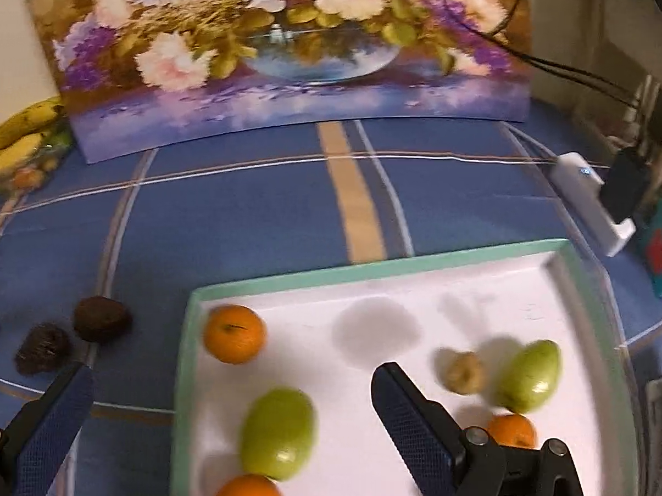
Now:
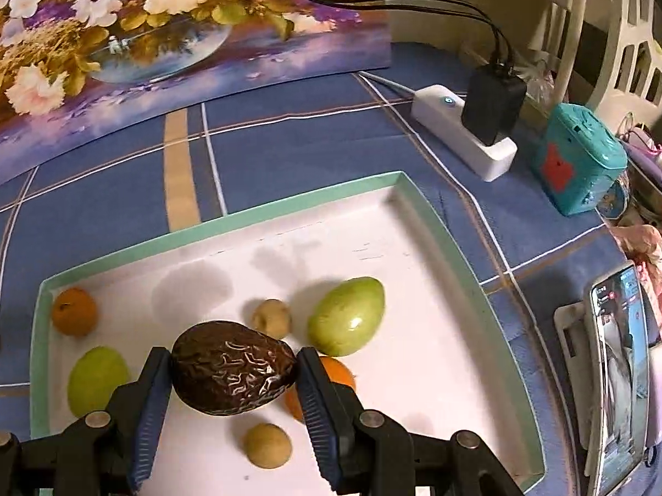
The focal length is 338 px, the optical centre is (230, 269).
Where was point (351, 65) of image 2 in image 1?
[495, 113]
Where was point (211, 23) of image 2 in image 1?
[381, 39]
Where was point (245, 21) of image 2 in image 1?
[412, 45]
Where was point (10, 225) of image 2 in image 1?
[124, 209]
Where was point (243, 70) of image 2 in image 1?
[403, 95]
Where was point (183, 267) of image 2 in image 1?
[367, 301]
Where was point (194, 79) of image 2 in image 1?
[355, 93]
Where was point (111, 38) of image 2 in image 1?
[275, 26]
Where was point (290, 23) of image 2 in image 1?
[452, 58]
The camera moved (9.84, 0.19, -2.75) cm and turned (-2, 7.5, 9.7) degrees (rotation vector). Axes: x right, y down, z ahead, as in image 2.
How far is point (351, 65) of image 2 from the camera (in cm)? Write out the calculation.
In image 1: (495, 113)
Lens distortion: too large to triangulate
Estimated depth ≈ 34.0 cm
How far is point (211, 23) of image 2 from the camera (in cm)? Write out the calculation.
In image 1: (381, 39)
Lens distortion: too large to triangulate
Estimated depth ≈ 29.6 cm
